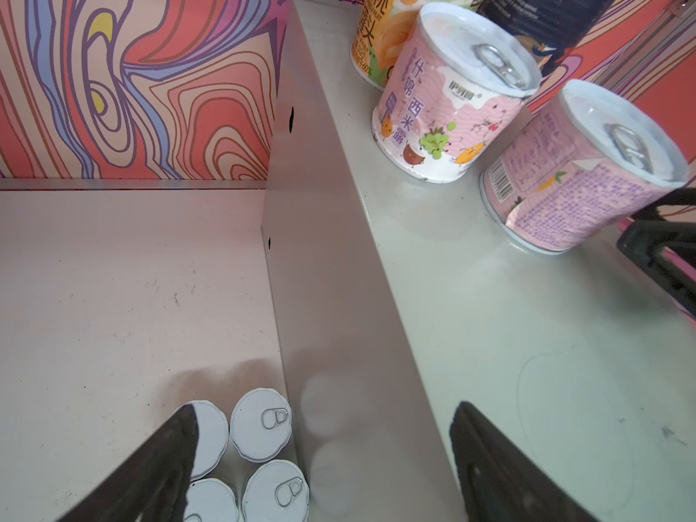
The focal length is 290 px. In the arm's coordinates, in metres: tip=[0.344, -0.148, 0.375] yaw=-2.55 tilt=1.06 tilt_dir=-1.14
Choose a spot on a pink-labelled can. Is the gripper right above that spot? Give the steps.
Pink-labelled can: pixel (591, 162)
Spot straight below the gripper: (250, 449)
Gap right in the picture ≈ 0.129 m
Gap up in the picture ≈ 0.105 m
Picture right, in the arm's axes = (cos(yaw), sin(yaw)) = (cos(-2.55), sin(-2.55)) = (-0.830, -0.558)
Picture up, in the arm's axes = (-sin(yaw), cos(yaw)) = (0.558, -0.830)
Move = gap right × picture right + gap up × picture up = 0.129 × (-0.830, -0.558) + 0.105 × (0.558, -0.830) = (-0.048, -0.159) m
Goal = tip + move = (0.344, -0.148) + (-0.048, -0.159) = (0.296, -0.307) m
Length of the move = √((-0.048)² + (-0.159)²) = 0.166 m
Lined up (within 0.02 m)? 0.166 ≥ 0.02, so no
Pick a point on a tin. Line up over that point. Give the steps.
Tin: pixel (261, 417)
Spot straight below the gripper: (250, 449)
Gap right in the picture ≈ 0.009 m
Gap up in the picture ≈ 0.031 m
Picture right, in the arm's axes = (cos(yaw), sin(yaw)) = (cos(-2.55), sin(-2.55)) = (-0.830, -0.558)
Picture up, in the arm's axes = (-sin(yaw), cos(yaw)) = (0.558, -0.830)
Move = gap right × picture right + gap up × picture up = 0.009 × (-0.830, -0.558) + 0.031 × (0.558, -0.830) = (0.010, -0.031) m
Goal = tip + move = (0.344, -0.148) + (0.010, -0.031) = (0.354, -0.179) m
Length of the move = √(0.010² + (-0.031)²) = 0.033 m
Lined up already (within 0.02 m)? 0.033 ≥ 0.02, so no
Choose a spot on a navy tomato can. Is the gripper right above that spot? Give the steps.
Navy tomato can: pixel (548, 24)
Spot straight below the gripper: (250, 449)
Gap right in the picture ≈ 0.141 m
Gap up in the picture ≈ 0.215 m
Picture right, in the arm's axes = (cos(yaw), sin(yaw)) = (cos(-2.55), sin(-2.55)) = (-0.830, -0.558)
Picture up, in the arm's axes = (-sin(yaw), cos(yaw)) = (0.558, -0.830)
Move = gap right × picture right + gap up × picture up = 0.141 × (-0.830, -0.558) + 0.215 × (0.558, -0.830) = (0.003, -0.257) m
Goal = tip + move = (0.344, -0.148) + (0.003, -0.257) = (0.347, -0.405) m
Length of the move = √(0.003² + (-0.257)²) = 0.257 m
Lined up (within 0.02 m)? 0.257 ≥ 0.02, so no
